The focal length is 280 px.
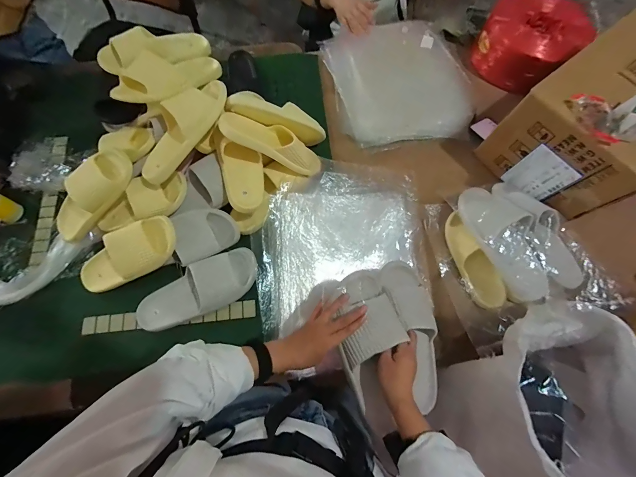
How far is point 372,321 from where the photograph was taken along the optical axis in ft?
1.64

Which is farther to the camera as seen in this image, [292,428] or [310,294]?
[310,294]

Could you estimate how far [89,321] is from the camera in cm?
63.7

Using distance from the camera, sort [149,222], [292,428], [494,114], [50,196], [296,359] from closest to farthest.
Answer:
1. [292,428]
2. [296,359]
3. [149,222]
4. [50,196]
5. [494,114]

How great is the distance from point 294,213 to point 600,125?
611mm

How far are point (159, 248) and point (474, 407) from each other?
750mm

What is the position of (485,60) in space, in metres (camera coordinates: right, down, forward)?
(0.509, -0.540, 0.865)

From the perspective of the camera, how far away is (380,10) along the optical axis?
938 millimetres

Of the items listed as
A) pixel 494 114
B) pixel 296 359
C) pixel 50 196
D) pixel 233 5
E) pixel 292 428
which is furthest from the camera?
pixel 233 5

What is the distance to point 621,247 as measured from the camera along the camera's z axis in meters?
0.70

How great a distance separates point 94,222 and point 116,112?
10.40 inches

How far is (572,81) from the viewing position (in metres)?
0.57

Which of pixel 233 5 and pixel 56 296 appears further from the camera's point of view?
pixel 233 5

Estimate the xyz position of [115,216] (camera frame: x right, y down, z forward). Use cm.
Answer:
(-48.3, -5.3, 67.8)

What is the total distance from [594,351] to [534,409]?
19.8cm

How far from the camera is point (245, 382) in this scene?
40.6 centimetres

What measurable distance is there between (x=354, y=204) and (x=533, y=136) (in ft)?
1.36

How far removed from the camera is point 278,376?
25.34 inches

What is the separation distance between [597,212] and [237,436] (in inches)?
37.42

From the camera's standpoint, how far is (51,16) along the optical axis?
1.52m

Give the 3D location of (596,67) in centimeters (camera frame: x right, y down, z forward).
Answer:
(57.1, -35.0, 58.2)

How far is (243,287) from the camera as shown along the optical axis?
25.92 inches

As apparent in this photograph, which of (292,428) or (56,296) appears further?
(56,296)
